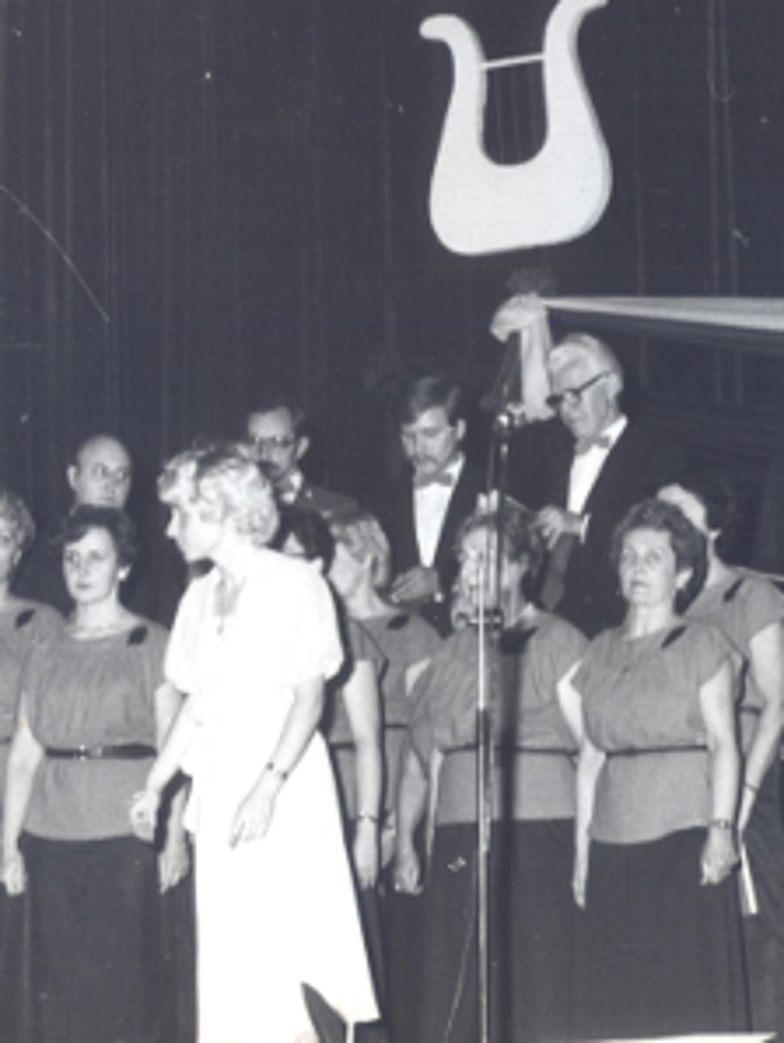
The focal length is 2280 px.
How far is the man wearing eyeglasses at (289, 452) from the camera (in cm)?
577.3
